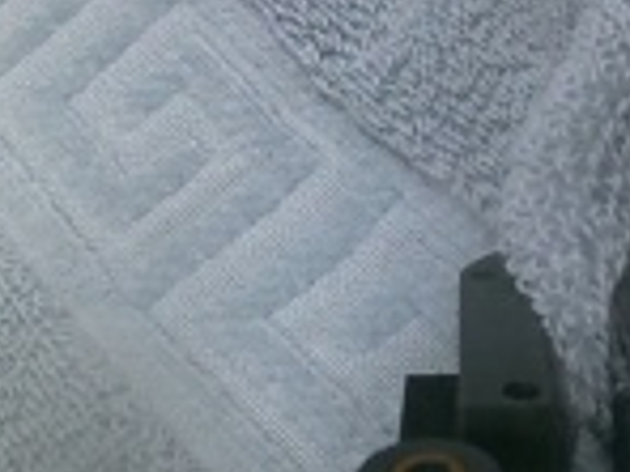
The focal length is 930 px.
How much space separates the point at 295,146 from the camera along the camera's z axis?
145mm

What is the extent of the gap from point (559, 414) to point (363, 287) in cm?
5.2

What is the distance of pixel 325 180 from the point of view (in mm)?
140

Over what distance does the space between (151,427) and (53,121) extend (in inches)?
2.68

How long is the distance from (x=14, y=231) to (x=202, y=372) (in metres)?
0.048

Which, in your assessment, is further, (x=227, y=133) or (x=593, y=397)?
(x=227, y=133)

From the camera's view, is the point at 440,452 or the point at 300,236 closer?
the point at 440,452

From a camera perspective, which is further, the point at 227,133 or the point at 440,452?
the point at 227,133

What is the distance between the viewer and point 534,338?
0.086m

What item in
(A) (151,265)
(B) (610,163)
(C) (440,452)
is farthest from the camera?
(A) (151,265)

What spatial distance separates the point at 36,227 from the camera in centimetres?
15.3

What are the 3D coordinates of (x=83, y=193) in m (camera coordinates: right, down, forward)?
(-0.035, -0.006, 0.153)

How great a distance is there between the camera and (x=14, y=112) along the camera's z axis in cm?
17.3

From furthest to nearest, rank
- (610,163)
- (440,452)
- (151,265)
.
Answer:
1. (151,265)
2. (610,163)
3. (440,452)

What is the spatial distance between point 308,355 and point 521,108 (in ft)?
0.141

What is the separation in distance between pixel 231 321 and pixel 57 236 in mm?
36

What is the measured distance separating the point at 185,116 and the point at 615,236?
0.083m

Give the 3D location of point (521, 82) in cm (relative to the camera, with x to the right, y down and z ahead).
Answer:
(2.8, -2.1, 12.3)

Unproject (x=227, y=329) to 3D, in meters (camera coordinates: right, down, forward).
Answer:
(-0.011, 0.013, 0.127)

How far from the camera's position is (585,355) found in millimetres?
88

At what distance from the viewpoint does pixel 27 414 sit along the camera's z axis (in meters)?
0.128

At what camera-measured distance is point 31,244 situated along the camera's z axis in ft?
0.494

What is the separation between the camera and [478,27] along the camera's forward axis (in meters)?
0.133
